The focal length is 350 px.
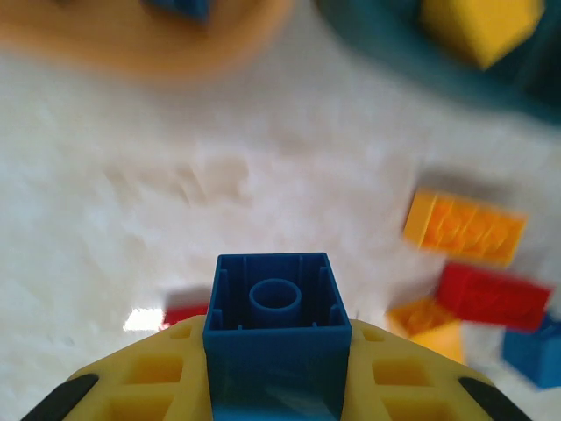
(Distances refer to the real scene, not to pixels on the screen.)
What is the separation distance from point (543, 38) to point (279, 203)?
18.0 centimetres

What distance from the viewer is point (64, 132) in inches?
6.90

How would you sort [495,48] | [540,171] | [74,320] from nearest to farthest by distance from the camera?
[495,48] < [74,320] < [540,171]

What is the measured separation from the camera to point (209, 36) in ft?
0.560

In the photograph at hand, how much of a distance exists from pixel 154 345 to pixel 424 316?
0.609 ft

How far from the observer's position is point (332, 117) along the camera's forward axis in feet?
0.636

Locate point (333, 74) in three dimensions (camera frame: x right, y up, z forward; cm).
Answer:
(3.2, 7.6, 18.9)

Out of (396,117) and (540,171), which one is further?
(540,171)

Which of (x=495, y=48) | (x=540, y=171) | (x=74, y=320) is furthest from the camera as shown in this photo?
(x=540, y=171)

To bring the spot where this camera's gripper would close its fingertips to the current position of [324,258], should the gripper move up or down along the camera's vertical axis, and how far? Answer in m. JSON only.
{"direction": "up", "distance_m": 0.022}

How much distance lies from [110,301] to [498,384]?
0.281m

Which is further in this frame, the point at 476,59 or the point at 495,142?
the point at 495,142

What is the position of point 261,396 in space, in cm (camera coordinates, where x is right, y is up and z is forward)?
(-0.3, -4.1, 7.7)

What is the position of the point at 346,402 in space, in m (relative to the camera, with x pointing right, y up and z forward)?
(0.013, -0.035, 0.063)

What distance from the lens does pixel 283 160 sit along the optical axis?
19.5 centimetres

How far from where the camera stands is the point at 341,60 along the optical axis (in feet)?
0.616

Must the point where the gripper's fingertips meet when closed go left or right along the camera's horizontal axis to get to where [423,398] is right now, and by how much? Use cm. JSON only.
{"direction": "right", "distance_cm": 2.4}

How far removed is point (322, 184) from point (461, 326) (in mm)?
146

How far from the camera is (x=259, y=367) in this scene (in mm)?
74

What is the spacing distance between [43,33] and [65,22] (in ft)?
0.038

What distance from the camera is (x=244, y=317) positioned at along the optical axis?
10.1cm

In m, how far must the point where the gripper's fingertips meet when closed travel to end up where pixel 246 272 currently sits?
0.020

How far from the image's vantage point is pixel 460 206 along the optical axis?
0.636ft

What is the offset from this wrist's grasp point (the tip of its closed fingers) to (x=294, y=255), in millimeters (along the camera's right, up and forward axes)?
(5, 22, 4)

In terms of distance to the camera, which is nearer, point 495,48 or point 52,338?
point 495,48

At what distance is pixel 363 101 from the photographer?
0.194m

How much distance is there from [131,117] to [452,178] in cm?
19.1
